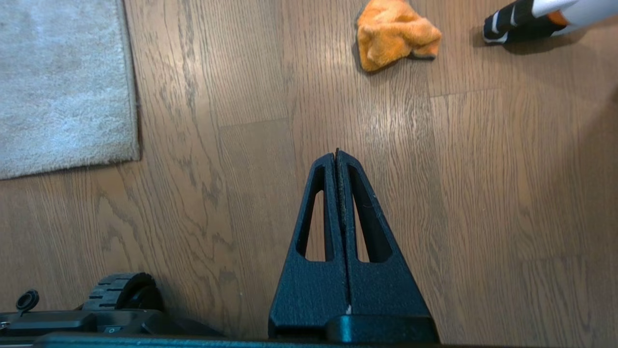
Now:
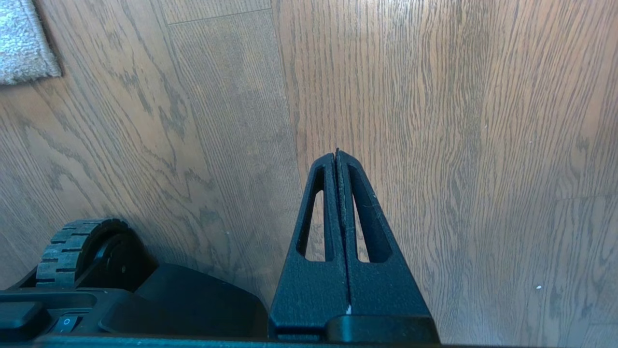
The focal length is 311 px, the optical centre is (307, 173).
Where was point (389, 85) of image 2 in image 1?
[369, 167]
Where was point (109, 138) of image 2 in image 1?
[160, 206]
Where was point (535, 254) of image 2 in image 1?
[520, 319]
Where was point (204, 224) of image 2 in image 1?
[221, 284]
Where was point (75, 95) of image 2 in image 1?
[144, 174]
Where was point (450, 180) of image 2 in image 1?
[427, 242]
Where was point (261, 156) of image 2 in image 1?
[275, 222]
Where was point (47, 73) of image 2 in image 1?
[131, 158]
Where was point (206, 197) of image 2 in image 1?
[227, 258]
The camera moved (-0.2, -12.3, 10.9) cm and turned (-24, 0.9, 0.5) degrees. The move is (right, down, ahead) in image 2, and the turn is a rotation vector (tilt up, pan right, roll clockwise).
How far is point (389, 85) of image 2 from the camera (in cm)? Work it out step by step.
In image 1: (369, 167)
Lens distortion: small
With the camera's turn undone = (369, 167) rotated by (24, -0.9, -0.5) degrees = (369, 27)
Disparity in y = 27 − 85 = -58 px
Pixels from centre = 27 − 173 = -146 px
Depth = (focal length × move down − pixels from centre × move ahead) / disparity = (311 × (-12.3) − (-146) × 10.9) / (-58) = (-3825.3 − (-1591.4)) / (-58) = -2233.9 / (-58) = 38.5 cm
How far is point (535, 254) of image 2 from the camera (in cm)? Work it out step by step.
In image 1: (520, 319)
Lens distortion: small
With the camera's turn undone = (520, 319) rotated by (24, -0.9, -0.5) degrees = (494, 177)
Disparity in y = 177 − 254 = -77 px
Pixels from centre = 177 − 173 = 4 px
Depth = (focal length × move down − pixels from centre × move ahead) / disparity = (311 × (-12.3) − 4 × 10.9) / (-77) = (-3825.3 − 43.6) / (-77) = -3868.9 / (-77) = 50.2 cm
